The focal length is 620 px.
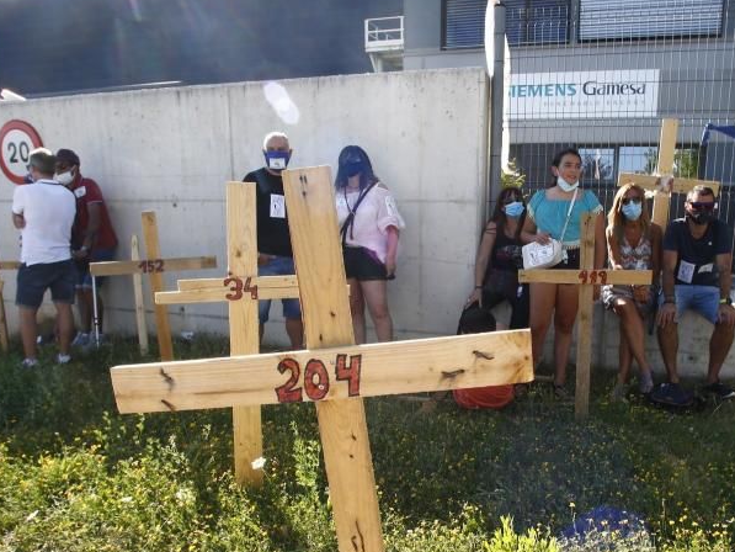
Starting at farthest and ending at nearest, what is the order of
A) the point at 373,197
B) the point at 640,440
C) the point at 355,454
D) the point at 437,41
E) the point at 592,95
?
the point at 437,41
the point at 592,95
the point at 373,197
the point at 640,440
the point at 355,454

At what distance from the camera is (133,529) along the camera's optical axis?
3.10m

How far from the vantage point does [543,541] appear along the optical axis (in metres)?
2.61

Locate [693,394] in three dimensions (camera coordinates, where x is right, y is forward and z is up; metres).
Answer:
(2.41, 4.29, -0.88)

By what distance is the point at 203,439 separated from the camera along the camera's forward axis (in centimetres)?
402

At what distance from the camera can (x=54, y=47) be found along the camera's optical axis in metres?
23.9

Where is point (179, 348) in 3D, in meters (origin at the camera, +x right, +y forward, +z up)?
(-1.78, 6.20, -0.71)

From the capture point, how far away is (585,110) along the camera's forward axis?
5.87 m

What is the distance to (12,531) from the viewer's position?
315cm

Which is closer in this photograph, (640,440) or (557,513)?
(557,513)

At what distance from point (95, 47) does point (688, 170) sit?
21706 millimetres

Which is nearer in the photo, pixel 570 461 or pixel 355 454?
pixel 355 454

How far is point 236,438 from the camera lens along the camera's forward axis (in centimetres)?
343

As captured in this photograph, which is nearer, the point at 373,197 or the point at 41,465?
the point at 41,465

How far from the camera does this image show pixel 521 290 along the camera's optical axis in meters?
4.81

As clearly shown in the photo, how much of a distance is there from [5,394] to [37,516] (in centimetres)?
174

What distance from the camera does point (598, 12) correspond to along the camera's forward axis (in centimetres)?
1118

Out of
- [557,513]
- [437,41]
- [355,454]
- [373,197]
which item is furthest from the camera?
[437,41]

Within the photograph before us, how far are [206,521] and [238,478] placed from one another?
1.14 feet

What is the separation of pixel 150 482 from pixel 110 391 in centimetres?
180

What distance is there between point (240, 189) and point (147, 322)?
13.4 ft

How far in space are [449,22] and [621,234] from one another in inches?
389

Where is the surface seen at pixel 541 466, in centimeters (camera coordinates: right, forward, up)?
(100, 340, -109)
